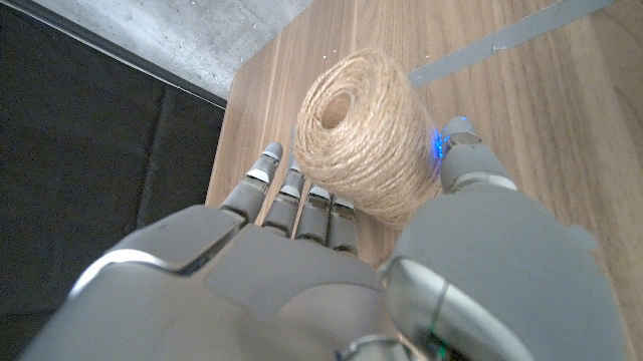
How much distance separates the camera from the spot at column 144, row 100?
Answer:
The z-distance from the camera to the spot at column 144, row 100 is 41.3 cm.
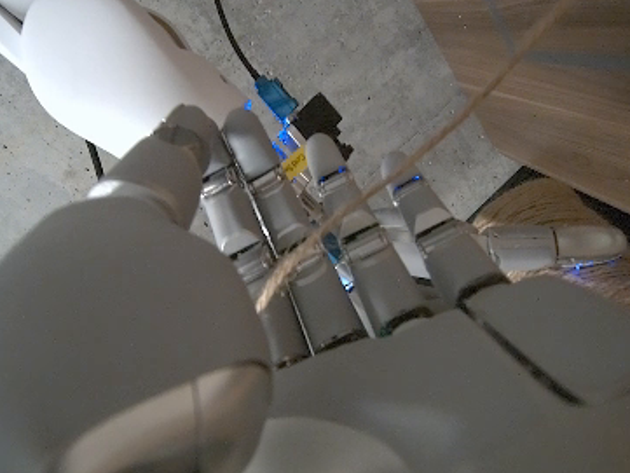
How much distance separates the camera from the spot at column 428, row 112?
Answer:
The z-distance from the camera to the spot at column 428, row 112 is 80.9 cm.
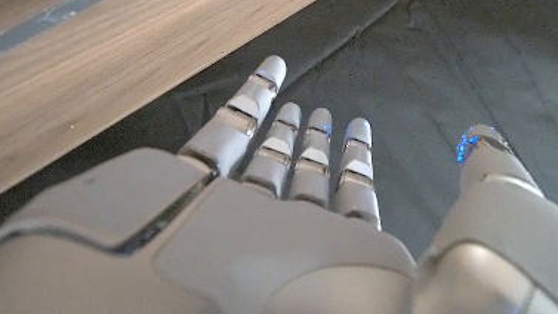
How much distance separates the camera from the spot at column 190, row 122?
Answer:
The z-distance from the camera to the spot at column 190, row 122 is 50.6 cm.
